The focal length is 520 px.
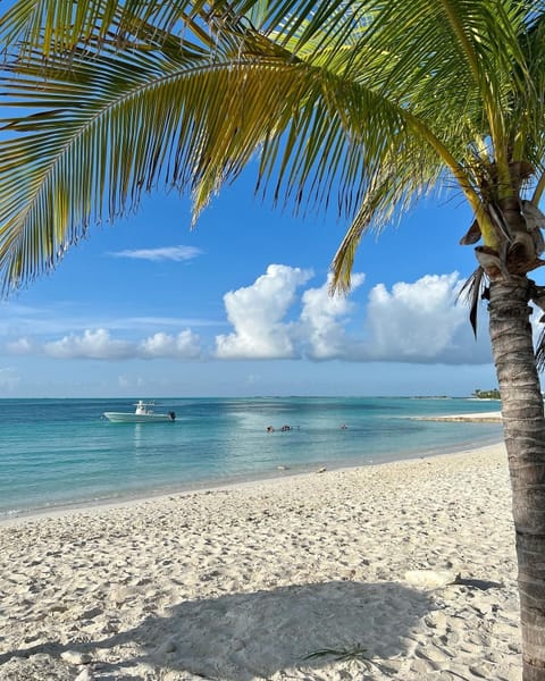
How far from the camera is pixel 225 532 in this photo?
26.6 ft

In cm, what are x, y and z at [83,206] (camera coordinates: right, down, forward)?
(-97, -69, 268)

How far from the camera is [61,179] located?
8.59 feet

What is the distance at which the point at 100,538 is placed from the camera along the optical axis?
26.4 ft

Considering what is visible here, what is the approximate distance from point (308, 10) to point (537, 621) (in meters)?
2.70

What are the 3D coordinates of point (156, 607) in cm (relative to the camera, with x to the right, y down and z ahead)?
(-100, 229, 446)

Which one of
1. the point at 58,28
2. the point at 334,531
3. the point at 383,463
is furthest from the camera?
the point at 383,463

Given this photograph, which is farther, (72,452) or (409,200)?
(72,452)

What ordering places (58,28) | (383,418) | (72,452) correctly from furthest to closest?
(383,418) > (72,452) > (58,28)

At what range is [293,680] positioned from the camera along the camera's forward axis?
10.3 ft

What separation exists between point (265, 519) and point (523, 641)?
23.9 ft

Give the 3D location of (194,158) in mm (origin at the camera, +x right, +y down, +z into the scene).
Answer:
(-368, -863, 2463)

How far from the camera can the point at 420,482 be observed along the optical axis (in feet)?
47.4

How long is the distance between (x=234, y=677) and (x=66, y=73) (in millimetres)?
3414

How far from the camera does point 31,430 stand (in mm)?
42562

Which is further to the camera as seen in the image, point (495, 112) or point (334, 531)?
point (334, 531)

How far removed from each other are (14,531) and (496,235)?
31.7 ft

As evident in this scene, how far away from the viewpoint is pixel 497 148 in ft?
8.08

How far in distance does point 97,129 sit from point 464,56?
5.71ft

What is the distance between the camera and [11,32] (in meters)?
1.80

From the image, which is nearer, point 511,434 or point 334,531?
point 511,434

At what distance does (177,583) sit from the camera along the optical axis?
522 centimetres

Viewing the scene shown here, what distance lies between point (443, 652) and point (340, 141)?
131 inches
